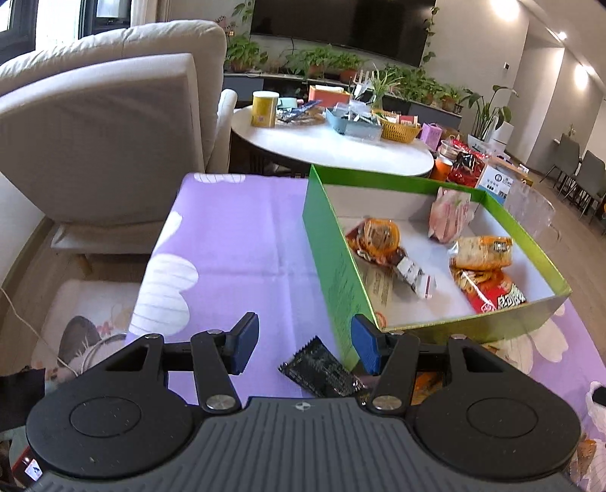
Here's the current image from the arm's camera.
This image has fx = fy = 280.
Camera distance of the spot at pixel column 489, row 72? 214.6 centimetres
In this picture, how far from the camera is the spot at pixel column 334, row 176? 30.8 centimetres
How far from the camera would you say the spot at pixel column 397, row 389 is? 6.4 centimetres
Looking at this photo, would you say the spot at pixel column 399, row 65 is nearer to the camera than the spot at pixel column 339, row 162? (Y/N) N
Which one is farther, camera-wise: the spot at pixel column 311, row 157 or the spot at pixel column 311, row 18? The spot at pixel column 311, row 18
